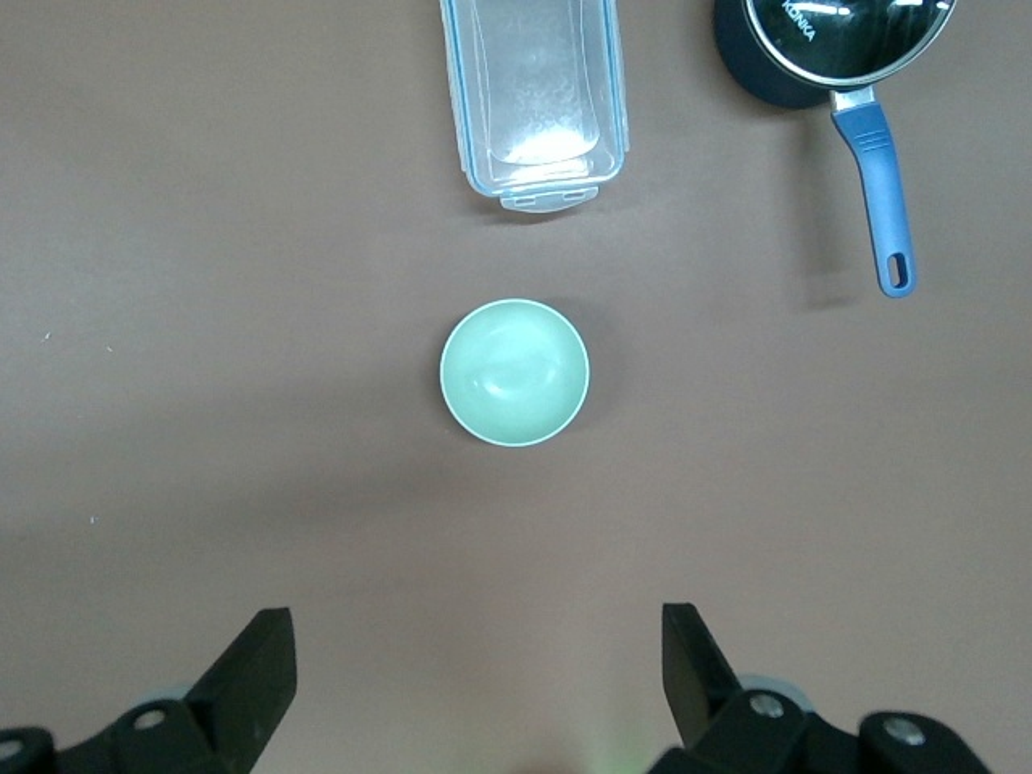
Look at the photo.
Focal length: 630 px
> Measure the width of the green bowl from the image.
0.141m.
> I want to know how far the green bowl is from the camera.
0.608m.
